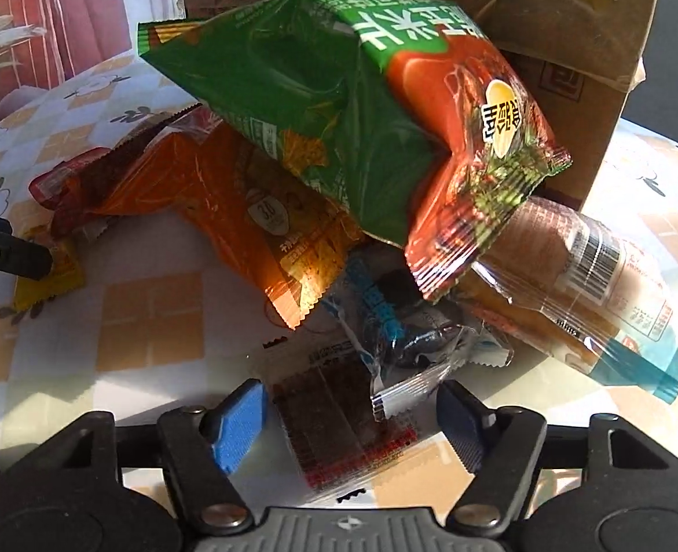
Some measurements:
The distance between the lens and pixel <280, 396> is 6.5 inches.
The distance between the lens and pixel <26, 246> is 7.0 inches.
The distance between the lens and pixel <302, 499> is 5.4 inches.
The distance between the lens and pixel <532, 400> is 6.3 inches.
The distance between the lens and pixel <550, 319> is 5.0 inches.
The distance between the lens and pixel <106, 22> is 19.5 inches.
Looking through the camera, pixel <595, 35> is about 5.4 inches away.
